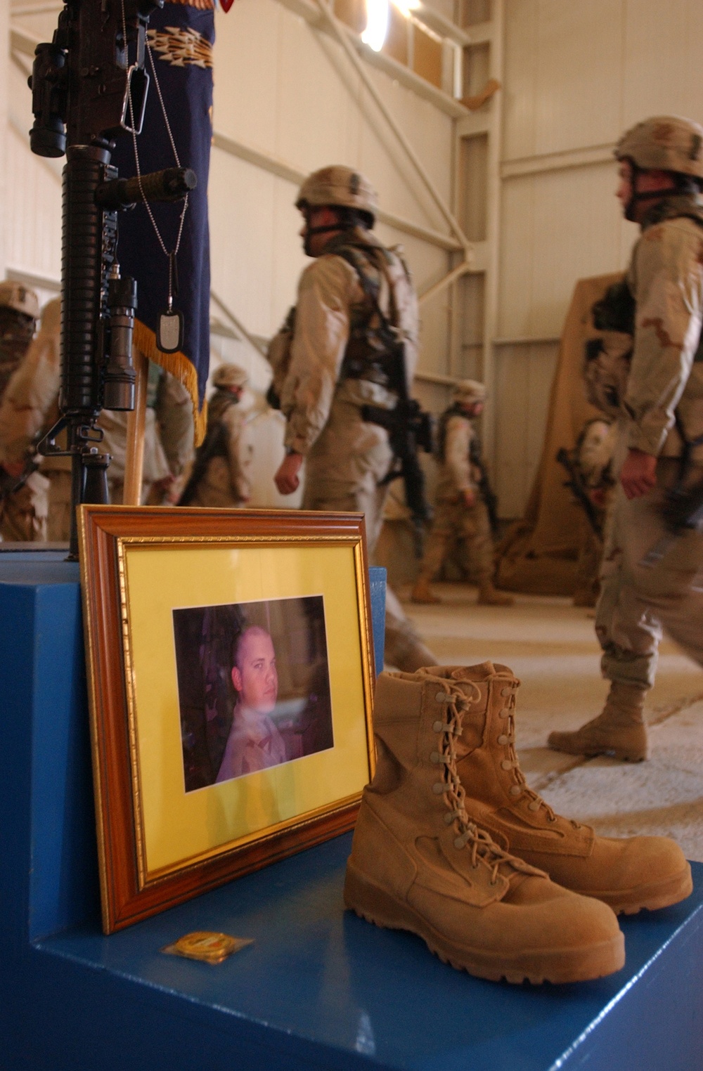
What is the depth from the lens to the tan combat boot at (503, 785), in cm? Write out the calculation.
Edges: (429, 668), (658, 909)
Actual size across the line of sight ≈ 34.1 cm
Size in pixels = √((658 - 429)² + (909 - 668)²) = 332 px
Focal length ≈ 920 px
Distance = focal length × actual size / size in pixels = 920 × 34.1 / 332 = 94.5 cm
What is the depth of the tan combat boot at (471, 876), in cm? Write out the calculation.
Edges: (384, 673), (572, 981)
Actual size across the line of sight ≈ 33.6 cm
Size in pixels = √((572 - 384)² + (981 - 673)²) = 361 px
Distance = focal length × actual size / size in pixels = 920 × 33.6 / 361 = 85.6 cm
